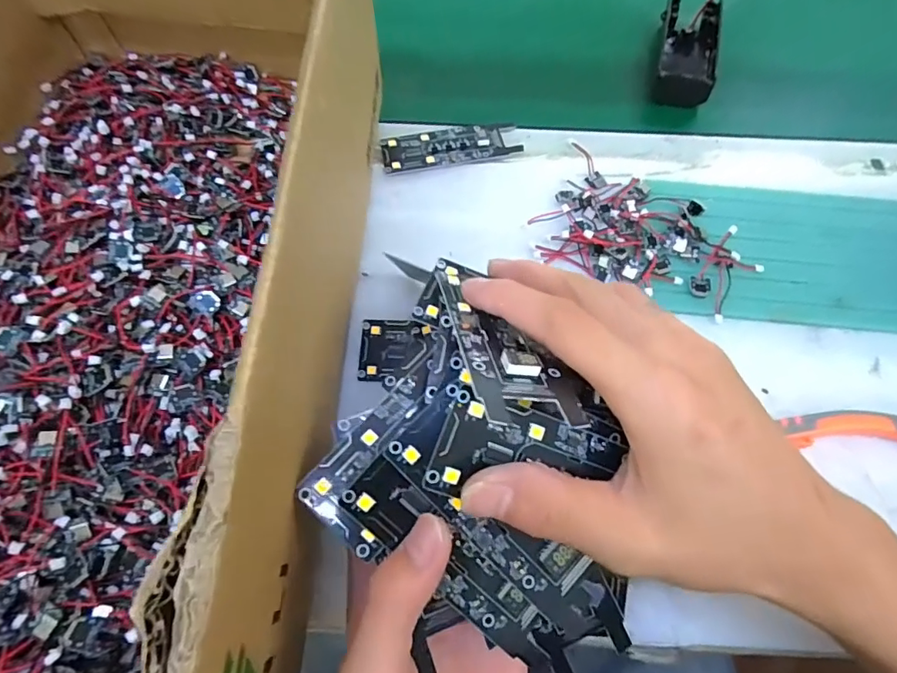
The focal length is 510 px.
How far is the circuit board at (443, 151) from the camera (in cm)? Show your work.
Edges: (381, 162), (522, 145)
True size ≈ 10.1 cm
Size in the image = √((522 - 381)² + (162 - 145)²) = 142 px
Depth = focal length × true size / size in the image = 510 × 10.1 / 142 = 36.3 cm
